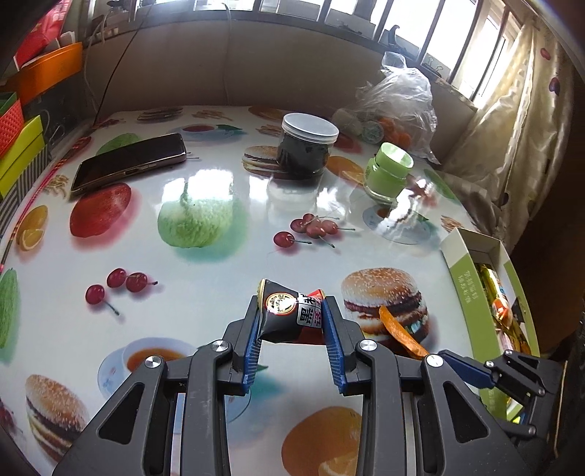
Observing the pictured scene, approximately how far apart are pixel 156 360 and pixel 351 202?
24.6 cm

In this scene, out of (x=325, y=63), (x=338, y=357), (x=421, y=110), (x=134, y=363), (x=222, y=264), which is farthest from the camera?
(x=325, y=63)

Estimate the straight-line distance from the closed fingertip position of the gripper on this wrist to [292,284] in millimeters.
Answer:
45

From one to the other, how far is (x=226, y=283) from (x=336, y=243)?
108mm

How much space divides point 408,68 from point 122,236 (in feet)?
1.656

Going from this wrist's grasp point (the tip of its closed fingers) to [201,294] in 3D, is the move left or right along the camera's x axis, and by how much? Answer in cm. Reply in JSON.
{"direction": "left", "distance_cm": 6.5}

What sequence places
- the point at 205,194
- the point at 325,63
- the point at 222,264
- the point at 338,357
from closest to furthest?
the point at 338,357
the point at 222,264
the point at 205,194
the point at 325,63

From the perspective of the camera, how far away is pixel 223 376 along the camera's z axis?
0.221ft

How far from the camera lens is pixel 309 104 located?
438 mm

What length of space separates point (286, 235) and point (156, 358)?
0.504 feet

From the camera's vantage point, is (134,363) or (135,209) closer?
(134,363)

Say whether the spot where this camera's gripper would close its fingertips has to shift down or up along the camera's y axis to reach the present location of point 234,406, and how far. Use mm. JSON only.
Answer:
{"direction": "down", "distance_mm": 65}

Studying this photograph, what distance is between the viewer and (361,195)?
0.272 meters

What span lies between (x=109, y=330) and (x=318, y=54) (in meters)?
0.557

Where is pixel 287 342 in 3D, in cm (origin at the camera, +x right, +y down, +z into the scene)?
(-0.2, 4.6, 10.2)

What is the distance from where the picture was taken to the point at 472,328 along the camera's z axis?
172mm

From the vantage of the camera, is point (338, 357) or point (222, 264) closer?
point (338, 357)

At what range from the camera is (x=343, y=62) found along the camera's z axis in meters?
0.367

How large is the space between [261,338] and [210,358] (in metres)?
0.029

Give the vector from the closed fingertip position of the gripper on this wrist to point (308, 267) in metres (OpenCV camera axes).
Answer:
(0.015, -0.017, 0.057)

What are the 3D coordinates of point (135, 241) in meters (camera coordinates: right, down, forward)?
(-0.135, -0.004, 0.163)

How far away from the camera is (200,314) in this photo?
0.144m

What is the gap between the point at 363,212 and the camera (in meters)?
0.251

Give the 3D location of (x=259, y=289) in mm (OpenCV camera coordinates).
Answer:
(-16, 22, 114)

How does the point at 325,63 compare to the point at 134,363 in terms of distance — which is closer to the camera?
the point at 134,363

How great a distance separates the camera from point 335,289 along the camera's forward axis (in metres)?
0.181

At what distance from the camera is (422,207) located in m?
0.298
